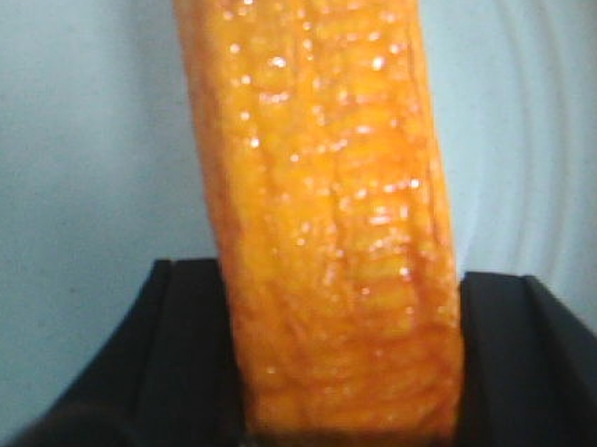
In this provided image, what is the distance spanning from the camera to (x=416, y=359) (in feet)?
0.303

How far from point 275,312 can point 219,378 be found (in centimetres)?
1.1

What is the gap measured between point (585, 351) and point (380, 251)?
0.028m

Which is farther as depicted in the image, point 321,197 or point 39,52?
point 39,52

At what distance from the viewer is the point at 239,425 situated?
9.3cm

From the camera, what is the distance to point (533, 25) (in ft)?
0.430

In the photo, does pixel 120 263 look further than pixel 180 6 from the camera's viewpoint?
Yes

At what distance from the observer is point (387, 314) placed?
0.091 m

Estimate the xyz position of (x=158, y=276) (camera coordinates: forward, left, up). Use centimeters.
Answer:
(10.6, 2.1, -0.8)

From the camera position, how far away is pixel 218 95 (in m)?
0.089

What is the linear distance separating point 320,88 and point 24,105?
62 mm

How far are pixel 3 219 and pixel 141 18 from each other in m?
0.043

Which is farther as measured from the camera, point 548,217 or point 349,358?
point 548,217

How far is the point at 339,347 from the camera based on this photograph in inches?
3.56

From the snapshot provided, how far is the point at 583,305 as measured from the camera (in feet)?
0.423

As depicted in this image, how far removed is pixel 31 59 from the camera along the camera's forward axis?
0.404ft

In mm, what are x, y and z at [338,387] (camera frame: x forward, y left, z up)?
(91, -5, -21)

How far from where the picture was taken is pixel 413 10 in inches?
3.69

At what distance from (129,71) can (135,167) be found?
1.8cm

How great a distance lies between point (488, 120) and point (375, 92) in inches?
2.18

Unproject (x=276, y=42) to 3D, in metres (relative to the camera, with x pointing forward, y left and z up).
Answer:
(0.087, 0.003, 0.023)
